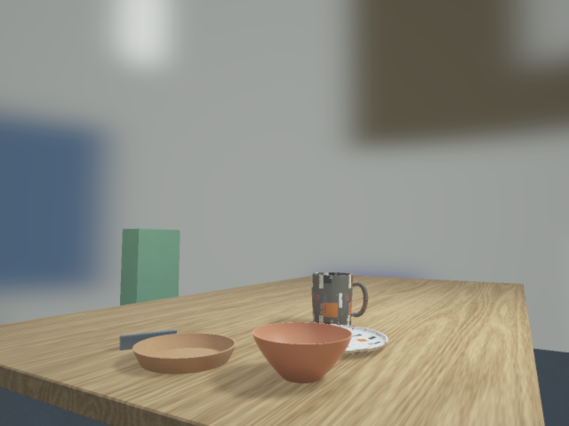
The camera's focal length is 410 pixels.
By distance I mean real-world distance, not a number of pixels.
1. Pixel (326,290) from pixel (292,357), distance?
34.0 centimetres
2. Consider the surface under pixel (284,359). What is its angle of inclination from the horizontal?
56°
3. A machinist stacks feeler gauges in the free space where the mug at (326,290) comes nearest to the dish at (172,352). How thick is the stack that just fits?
23.1 centimetres
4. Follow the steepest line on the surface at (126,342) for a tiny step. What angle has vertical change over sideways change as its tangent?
90°
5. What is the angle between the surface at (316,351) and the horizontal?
67°
